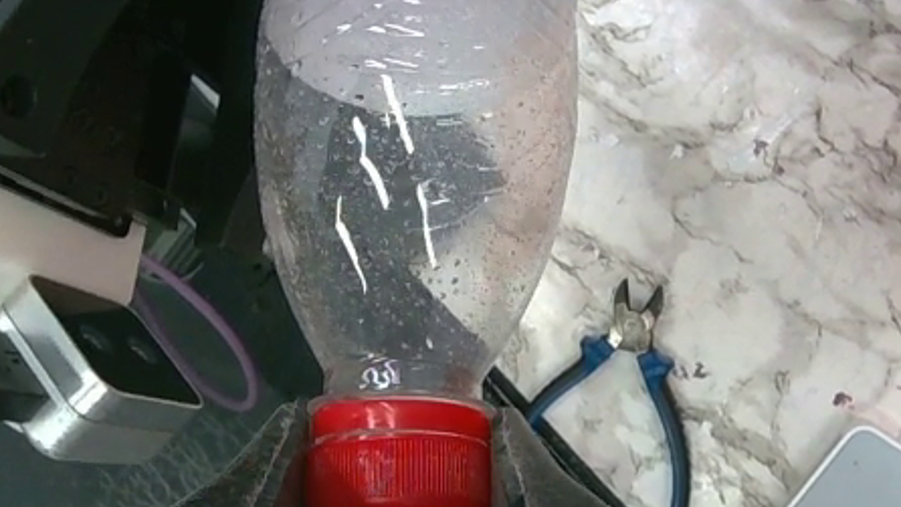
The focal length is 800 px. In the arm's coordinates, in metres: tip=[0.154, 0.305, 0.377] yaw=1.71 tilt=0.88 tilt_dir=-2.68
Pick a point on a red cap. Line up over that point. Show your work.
Red cap: at (398, 467)
Going straight down, the gripper lands at: (411, 420)
Offset right in the picture ≈ 0.009 m
Offset up in the picture ≈ -0.003 m
Picture right, in the arm's axes = (cos(yaw), sin(yaw)) = (cos(1.71), sin(1.71)) = (-0.139, 0.990)
Picture up, in the arm's axes = (-sin(yaw), cos(yaw)) = (-0.990, -0.139)
Move = offset right × picture right + offset up × picture up = 0.009 × (-0.139, 0.990) + (-0.003) × (-0.990, -0.139) = (0.002, 0.009) m
Goal = tip + move = (0.154, 0.305) + (0.002, 0.009) = (0.156, 0.314) m
Length of the move = √(0.002² + 0.009²) = 0.009 m
Lined up already (within 0.02 m)? 0.009 < 0.02, so yes
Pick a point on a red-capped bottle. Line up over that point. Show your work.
Red-capped bottle: at (417, 49)
Going straight down, the gripper lands at: (411, 420)
Offset right in the picture ≈ 0.006 m
Offset up in the picture ≈ 0.066 m
Picture right, in the arm's axes = (cos(yaw), sin(yaw)) = (cos(1.71), sin(1.71)) = (-0.139, 0.990)
Picture up, in the arm's axes = (-sin(yaw), cos(yaw)) = (-0.990, -0.139)
Move = offset right × picture right + offset up × picture up = 0.006 × (-0.139, 0.990) + 0.066 × (-0.990, -0.139) = (-0.066, -0.003) m
Goal = tip + move = (0.154, 0.305) + (-0.066, -0.003) = (0.088, 0.302) m
Length of the move = √((-0.066)² + (-0.003)²) = 0.066 m
Lined up already (within 0.02 m)? 0.066 ≥ 0.02, so no
